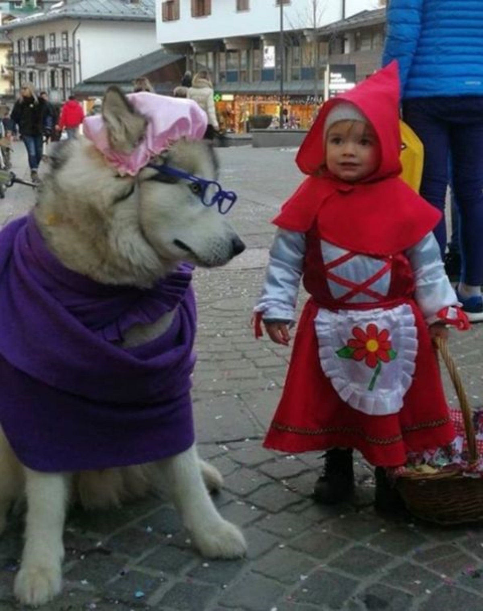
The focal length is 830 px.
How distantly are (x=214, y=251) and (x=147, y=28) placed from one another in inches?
2788

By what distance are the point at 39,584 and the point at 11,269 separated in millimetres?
981

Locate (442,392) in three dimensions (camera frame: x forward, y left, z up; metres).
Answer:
(3.00, -0.73, -0.32)

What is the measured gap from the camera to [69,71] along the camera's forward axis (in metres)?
69.6

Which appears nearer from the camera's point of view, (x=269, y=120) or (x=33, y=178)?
(x=33, y=178)

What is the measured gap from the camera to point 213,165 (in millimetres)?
2561

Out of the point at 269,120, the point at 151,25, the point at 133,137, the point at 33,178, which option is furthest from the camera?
the point at 151,25

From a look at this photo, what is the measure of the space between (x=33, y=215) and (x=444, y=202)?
3421 mm

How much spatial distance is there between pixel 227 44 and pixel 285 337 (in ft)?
180

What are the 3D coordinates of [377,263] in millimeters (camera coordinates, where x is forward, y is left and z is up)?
(2811, -463, 143)

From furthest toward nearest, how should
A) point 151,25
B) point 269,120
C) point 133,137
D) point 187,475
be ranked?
1. point 151,25
2. point 269,120
3. point 187,475
4. point 133,137

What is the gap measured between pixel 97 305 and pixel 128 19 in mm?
69536

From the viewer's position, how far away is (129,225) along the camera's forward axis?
7.92 feet

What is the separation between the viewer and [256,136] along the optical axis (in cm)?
2744

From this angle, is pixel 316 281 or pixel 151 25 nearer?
pixel 316 281

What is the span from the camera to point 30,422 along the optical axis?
2611 millimetres

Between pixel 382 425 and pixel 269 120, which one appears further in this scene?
pixel 269 120

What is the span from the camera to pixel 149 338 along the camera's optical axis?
267 cm

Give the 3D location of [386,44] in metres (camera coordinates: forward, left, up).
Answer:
(5.00, -0.88, 1.58)

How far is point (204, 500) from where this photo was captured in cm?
282

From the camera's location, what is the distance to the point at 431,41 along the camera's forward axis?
502 centimetres

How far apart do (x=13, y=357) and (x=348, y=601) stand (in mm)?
1260

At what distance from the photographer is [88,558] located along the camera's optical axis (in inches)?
109
